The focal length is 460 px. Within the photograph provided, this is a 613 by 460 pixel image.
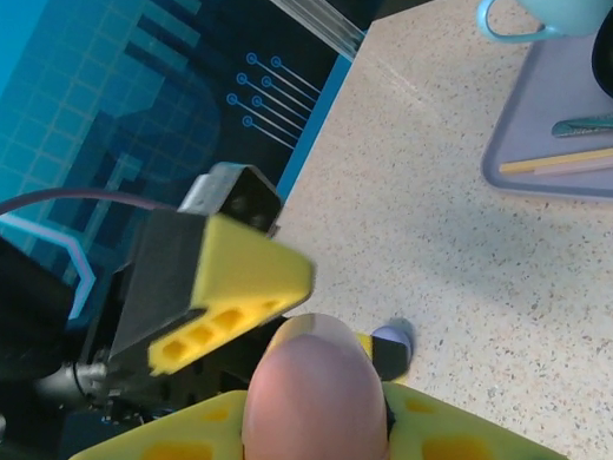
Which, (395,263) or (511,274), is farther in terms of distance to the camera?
(395,263)

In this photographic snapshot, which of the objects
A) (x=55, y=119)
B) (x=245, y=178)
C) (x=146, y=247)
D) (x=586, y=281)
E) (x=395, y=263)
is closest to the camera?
(x=146, y=247)

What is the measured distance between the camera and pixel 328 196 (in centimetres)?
64.3

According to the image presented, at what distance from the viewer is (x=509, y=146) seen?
0.417 meters

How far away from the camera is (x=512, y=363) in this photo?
1.107ft

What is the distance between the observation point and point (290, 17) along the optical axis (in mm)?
775

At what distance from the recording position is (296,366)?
66 millimetres

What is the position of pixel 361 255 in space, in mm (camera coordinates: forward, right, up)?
(532, 63, -29)

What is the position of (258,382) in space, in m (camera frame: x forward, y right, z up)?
(0.068, -0.007, -0.023)

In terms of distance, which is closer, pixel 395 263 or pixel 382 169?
pixel 395 263

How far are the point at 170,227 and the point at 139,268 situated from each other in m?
0.020

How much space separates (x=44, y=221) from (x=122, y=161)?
13.9cm

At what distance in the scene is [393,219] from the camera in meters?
0.512

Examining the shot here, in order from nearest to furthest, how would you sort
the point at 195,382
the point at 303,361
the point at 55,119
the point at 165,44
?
the point at 303,361 < the point at 195,382 < the point at 55,119 < the point at 165,44

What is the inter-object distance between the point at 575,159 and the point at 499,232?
0.267 ft

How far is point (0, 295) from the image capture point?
19.1cm

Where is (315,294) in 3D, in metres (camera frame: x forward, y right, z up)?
(0.573, 0.011, -0.080)

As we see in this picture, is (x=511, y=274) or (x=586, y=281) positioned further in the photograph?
(x=511, y=274)

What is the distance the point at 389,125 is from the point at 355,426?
56.4 cm

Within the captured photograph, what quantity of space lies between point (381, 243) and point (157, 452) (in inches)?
17.98

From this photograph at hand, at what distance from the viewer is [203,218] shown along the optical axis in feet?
0.536

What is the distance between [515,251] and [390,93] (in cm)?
32.4

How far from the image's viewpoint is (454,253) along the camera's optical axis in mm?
424
